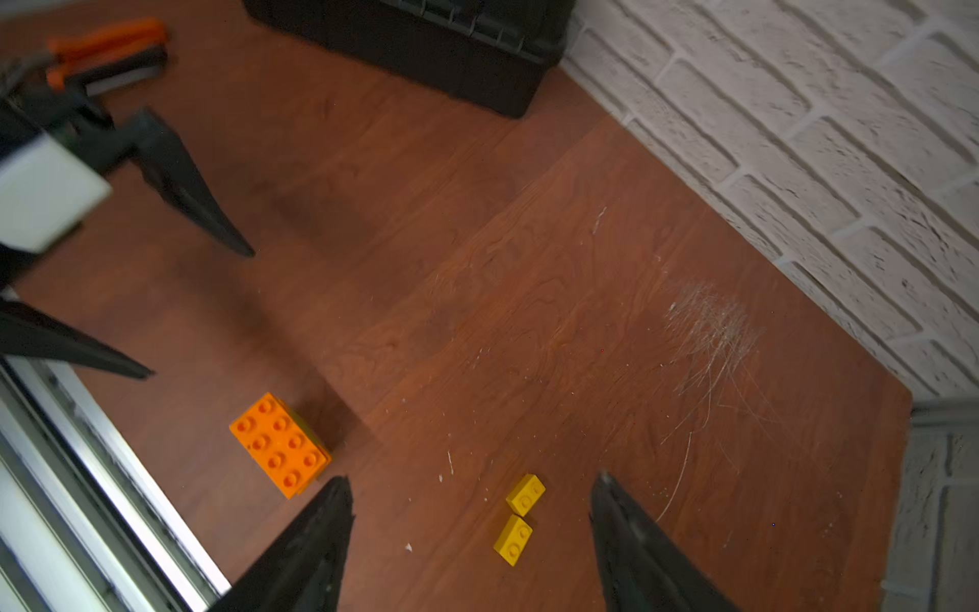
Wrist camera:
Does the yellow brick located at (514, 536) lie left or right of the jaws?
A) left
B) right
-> B
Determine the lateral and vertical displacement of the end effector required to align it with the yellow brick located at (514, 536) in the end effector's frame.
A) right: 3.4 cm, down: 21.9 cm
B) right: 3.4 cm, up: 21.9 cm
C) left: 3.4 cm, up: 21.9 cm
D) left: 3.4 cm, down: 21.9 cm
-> A
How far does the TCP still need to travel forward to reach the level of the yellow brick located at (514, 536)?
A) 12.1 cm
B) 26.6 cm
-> A
